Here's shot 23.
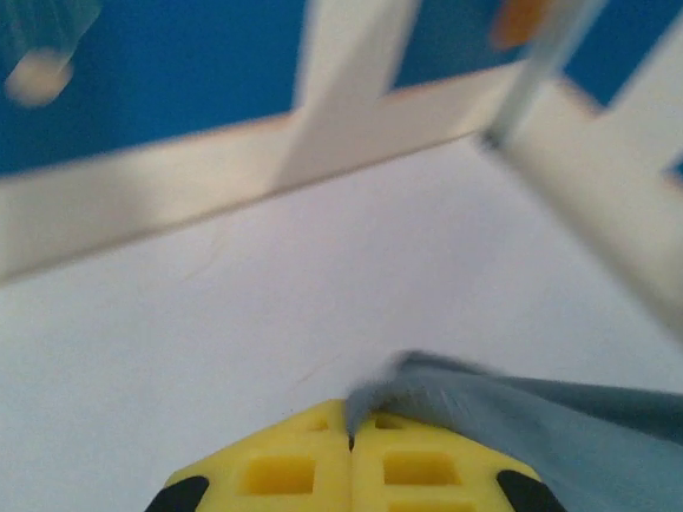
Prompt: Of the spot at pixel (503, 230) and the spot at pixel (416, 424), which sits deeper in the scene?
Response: spot at pixel (503, 230)

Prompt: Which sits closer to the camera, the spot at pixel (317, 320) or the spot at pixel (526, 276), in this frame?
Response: spot at pixel (317, 320)

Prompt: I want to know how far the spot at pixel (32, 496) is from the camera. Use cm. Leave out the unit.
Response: 37.0

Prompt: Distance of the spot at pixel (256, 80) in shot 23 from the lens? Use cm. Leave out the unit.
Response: 44.7

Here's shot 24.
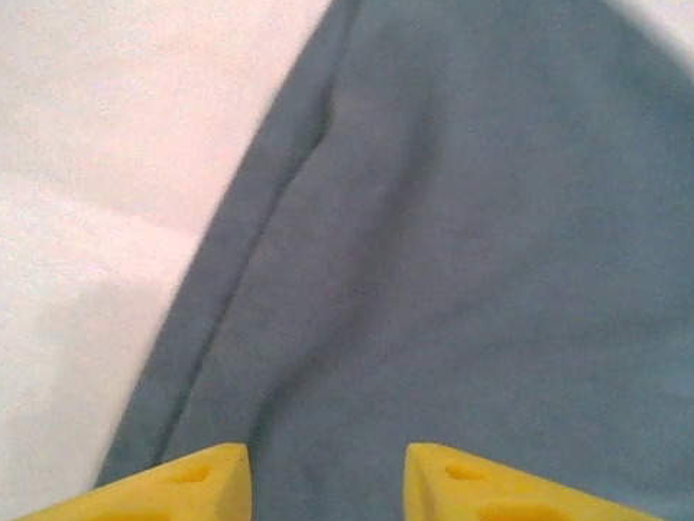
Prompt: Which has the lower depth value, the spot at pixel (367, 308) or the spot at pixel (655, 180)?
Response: spot at pixel (367, 308)

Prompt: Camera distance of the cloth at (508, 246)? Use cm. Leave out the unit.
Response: 20.6

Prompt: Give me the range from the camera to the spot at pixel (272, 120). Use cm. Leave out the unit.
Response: 17.6

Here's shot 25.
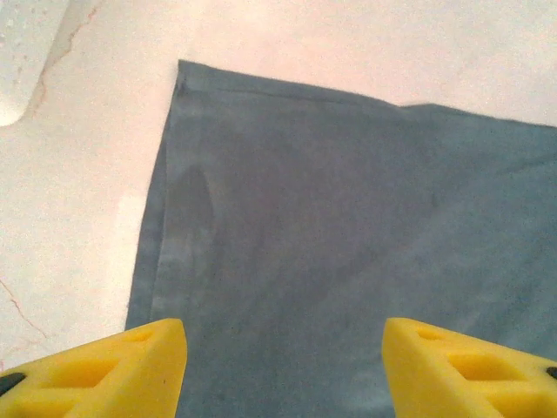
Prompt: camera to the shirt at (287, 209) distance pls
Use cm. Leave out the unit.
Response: 23.6

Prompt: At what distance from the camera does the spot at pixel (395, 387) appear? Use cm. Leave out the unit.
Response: 8.6

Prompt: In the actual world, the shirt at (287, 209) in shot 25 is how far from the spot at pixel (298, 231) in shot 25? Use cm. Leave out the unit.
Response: 1.7

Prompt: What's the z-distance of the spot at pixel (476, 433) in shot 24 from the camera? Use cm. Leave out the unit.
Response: 19.4

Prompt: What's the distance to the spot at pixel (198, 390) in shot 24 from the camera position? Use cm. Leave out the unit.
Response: 16.0

